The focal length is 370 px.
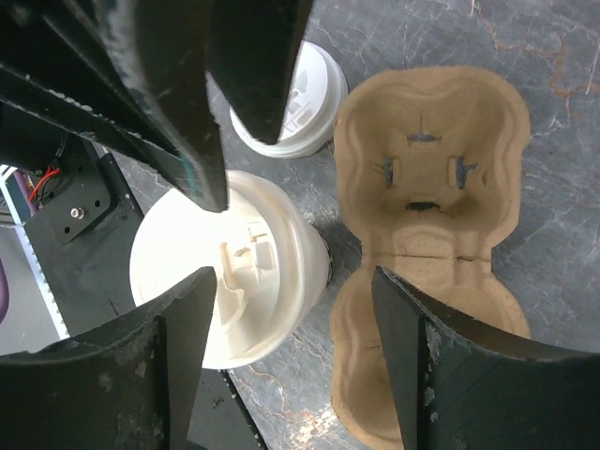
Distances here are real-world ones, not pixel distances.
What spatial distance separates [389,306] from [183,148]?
0.083 metres

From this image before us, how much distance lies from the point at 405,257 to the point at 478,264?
0.126ft

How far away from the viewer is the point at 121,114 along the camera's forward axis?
90mm

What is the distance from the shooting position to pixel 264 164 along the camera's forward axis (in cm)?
28.5

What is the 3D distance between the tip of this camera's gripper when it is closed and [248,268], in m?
0.019

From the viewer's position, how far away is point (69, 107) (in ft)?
0.326

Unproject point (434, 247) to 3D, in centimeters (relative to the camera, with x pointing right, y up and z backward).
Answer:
(7.5, -1.2, -20.2)

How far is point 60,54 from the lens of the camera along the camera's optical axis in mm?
80

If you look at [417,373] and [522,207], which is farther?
[522,207]

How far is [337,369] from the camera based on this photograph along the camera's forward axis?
207 mm

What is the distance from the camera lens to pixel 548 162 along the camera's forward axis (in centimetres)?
22.5

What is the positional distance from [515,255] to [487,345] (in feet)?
0.594

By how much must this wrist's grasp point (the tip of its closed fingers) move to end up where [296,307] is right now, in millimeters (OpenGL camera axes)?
(1, -13, -3)

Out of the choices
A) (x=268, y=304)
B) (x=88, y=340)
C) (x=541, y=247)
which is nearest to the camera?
(x=88, y=340)

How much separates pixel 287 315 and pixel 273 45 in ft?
0.328

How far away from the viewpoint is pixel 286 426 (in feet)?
0.853

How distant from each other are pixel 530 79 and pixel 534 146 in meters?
0.045

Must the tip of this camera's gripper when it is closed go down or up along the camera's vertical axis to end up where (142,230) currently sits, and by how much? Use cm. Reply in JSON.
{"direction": "up", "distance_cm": 1.9}

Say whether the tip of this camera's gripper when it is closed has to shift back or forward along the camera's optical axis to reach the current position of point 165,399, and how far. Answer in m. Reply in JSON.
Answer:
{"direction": "back", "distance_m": 0.056}

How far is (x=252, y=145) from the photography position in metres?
0.275

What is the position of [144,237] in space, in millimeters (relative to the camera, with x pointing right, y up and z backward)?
(-72, -6, -171)

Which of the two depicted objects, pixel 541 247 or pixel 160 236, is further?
pixel 541 247

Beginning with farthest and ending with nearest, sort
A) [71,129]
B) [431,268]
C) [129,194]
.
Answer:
[129,194] → [431,268] → [71,129]

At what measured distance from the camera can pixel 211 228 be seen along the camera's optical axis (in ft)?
0.520

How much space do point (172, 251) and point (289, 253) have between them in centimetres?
5.6

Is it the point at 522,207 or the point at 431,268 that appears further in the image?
the point at 522,207

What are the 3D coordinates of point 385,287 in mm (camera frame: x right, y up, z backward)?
(31, -22, -128)
